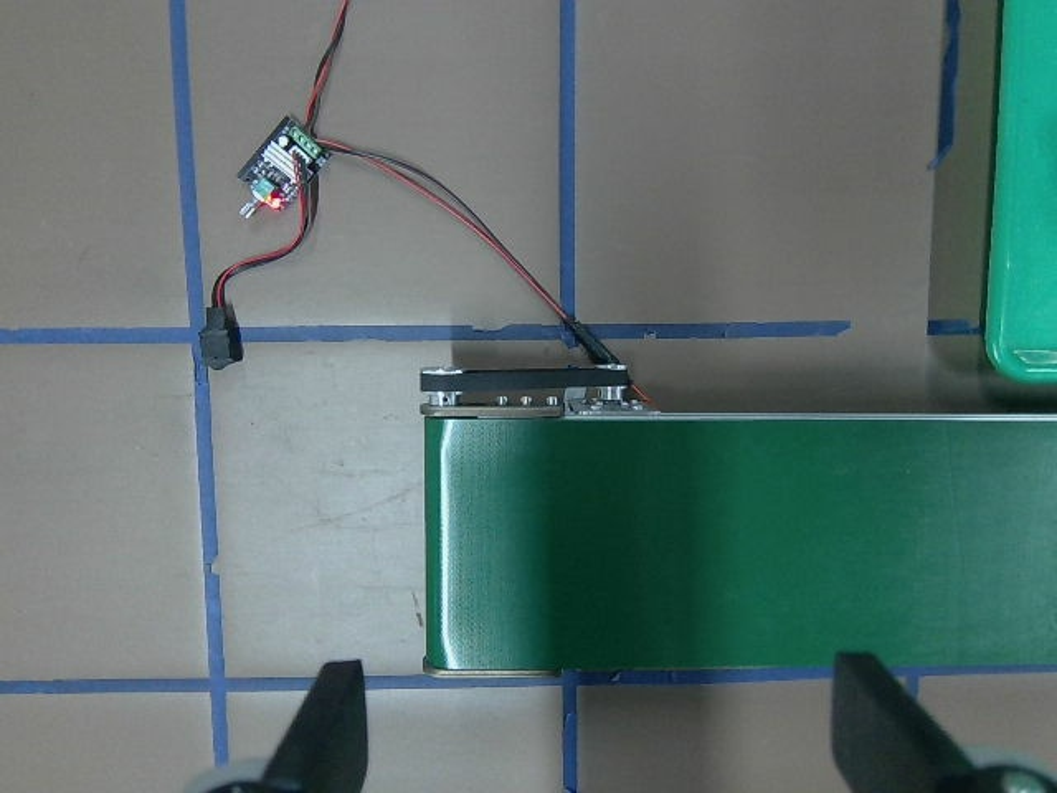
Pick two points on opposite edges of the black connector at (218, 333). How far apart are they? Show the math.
Actual size ≈ 3.7 cm
Opposite edges: (216, 308), (223, 367)
Size in pixels = √((223 − 216)² + (367 − 308)²) = 59 px
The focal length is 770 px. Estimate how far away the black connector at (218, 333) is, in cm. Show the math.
Depth = focal length × actual size ÷ size in pixels = 770 × 3.7 ÷ 59 = 48.3 cm
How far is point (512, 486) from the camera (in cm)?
43.4
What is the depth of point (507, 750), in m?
0.529
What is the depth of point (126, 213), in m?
0.482
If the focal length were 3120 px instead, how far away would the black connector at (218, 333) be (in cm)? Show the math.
Depth = focal length × actual size ÷ size in pixels = 3120 × 3.7 ÷ 59 = 195.7 cm
